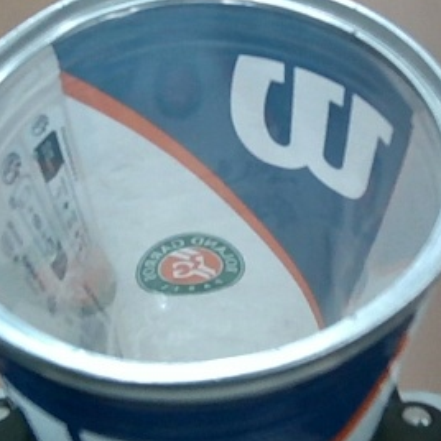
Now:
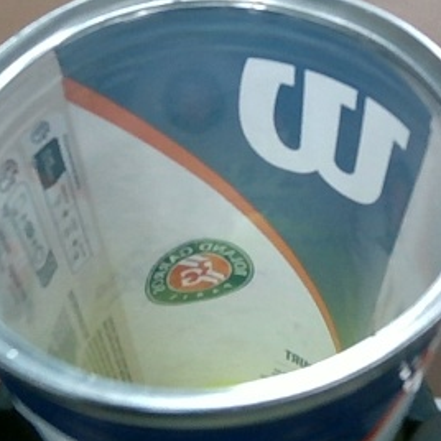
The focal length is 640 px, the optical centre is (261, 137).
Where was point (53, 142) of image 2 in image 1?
moved
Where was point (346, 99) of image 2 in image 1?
moved
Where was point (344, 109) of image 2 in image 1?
moved
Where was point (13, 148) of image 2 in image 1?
moved
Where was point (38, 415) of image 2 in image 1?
on the gripper
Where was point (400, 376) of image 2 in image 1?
on the gripper
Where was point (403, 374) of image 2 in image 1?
on the gripper
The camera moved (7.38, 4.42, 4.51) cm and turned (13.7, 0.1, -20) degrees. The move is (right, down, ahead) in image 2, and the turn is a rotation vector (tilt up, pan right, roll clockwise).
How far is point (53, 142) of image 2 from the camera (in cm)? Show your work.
Same point in image 1: it moved, so can't triangulate
Depth ≈ 13.3 cm
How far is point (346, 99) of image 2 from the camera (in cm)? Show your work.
Same point in image 1: it moved, so can't triangulate
Depth ≈ 13.6 cm
